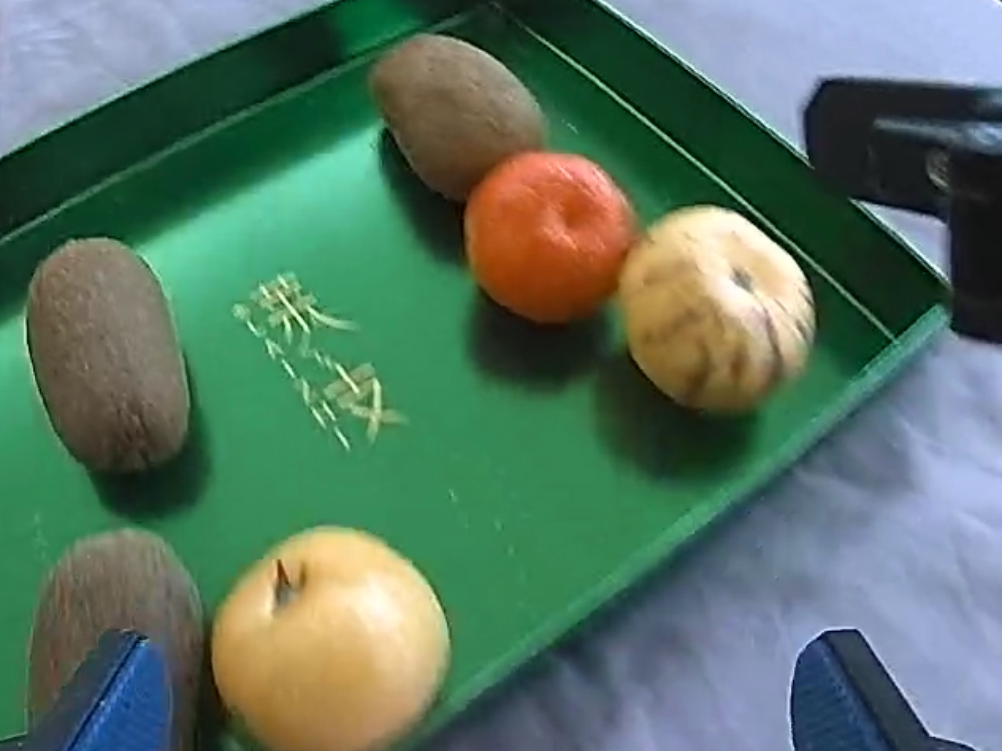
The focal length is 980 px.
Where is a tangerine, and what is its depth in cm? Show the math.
Pixel: (549, 222)
Endpoints: (514, 312), (577, 155)
Span in the image = √((577 - 514)² + (312 - 155)²) = 169 px
Real span ≈ 4.7 cm
Distance from the camera = focal length × real span / span in the image = 980 × 4.7 / 169 = 27.3 cm
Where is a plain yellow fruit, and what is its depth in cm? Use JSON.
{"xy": [328, 644], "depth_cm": 18.9}
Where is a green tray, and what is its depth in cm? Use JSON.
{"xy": [523, 465], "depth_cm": 25.6}
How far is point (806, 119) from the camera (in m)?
0.139
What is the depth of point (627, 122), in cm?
33.0
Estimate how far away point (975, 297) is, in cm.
7.9
